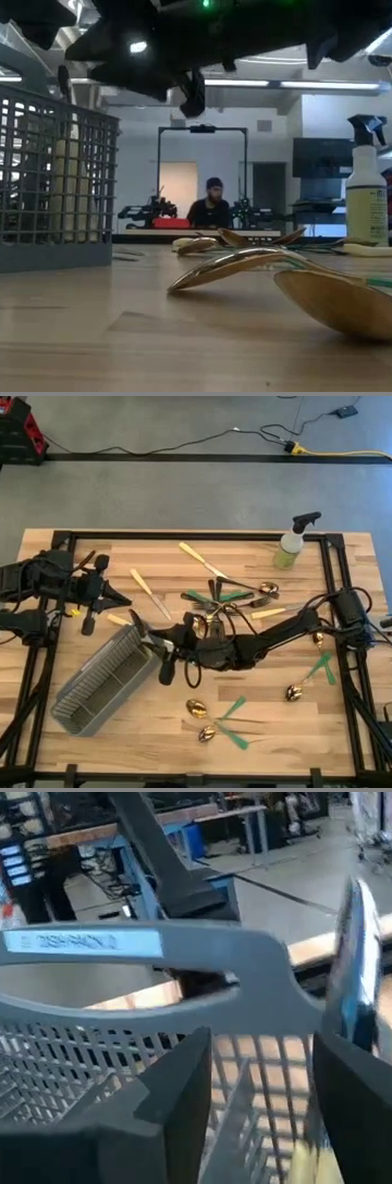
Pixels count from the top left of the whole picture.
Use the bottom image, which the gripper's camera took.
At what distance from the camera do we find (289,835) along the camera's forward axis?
179.02 inches

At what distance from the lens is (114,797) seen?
1.471 feet

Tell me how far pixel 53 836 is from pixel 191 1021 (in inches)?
67.23

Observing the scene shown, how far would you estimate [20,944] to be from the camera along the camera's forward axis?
0.214m

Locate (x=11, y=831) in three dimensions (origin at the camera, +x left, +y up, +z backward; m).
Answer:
(0.820, 0.699, -1.780)

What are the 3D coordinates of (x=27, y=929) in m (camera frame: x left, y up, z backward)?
(0.086, 0.031, -0.207)

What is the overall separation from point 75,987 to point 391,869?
289.2 cm

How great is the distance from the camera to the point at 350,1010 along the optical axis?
0.409ft

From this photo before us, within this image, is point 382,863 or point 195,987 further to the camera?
point 382,863

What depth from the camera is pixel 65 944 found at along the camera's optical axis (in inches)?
7.76

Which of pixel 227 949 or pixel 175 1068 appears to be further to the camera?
pixel 227 949

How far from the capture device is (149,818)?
1.427 feet

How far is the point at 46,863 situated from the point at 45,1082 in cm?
179.4

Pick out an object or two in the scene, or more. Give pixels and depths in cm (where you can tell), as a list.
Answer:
- grey wire-mesh caddy (124,952)
- cream handle (308,1170)
- shiny blade (357,963): 12.5 cm

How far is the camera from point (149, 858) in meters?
0.405

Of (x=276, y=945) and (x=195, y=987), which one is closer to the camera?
(x=276, y=945)

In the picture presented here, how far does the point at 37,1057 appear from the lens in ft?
0.844

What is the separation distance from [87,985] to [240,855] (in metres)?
2.811
